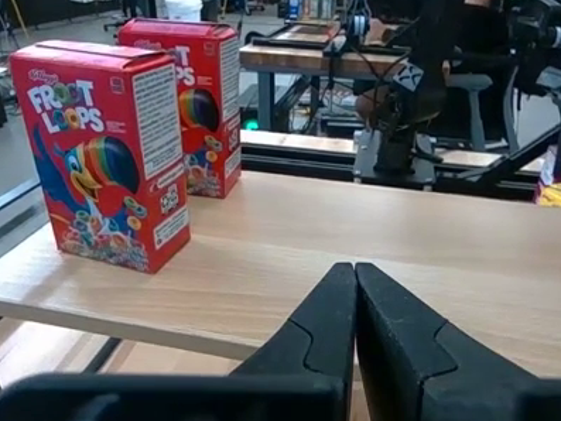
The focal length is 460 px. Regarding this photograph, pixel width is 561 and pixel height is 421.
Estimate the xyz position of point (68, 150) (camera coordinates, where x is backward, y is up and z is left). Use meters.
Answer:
(-0.259, 0.033, 0.115)

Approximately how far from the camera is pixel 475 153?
768 millimetres

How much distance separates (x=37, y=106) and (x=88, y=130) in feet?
0.106

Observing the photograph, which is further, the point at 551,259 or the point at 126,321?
the point at 551,259

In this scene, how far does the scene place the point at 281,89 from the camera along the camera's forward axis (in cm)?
211.2

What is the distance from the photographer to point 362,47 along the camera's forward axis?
5.761 feet

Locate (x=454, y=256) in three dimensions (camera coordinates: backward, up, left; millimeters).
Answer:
(-293, -30, -115)

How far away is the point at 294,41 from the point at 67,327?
190.5cm

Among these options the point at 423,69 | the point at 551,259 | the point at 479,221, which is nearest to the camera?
the point at 551,259

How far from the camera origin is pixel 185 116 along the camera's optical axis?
1.103ft

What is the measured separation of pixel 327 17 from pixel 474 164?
176.2 cm

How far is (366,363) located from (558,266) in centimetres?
25.5

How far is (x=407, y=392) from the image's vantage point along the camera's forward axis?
0.065 meters

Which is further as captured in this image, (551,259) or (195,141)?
(195,141)

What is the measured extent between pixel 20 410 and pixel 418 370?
0.046 meters

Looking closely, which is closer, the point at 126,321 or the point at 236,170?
the point at 126,321

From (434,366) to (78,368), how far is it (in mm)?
419

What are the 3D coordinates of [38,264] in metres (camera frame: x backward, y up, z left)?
(-0.291, -0.033, 0.147)

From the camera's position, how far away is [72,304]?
0.851ft

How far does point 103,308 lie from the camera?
25.6 centimetres

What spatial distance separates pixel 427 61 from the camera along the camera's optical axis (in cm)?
59.4

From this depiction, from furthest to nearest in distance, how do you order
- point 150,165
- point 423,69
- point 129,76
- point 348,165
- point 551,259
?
point 348,165 → point 423,69 → point 551,259 → point 150,165 → point 129,76

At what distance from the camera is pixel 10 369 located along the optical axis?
0.410 metres
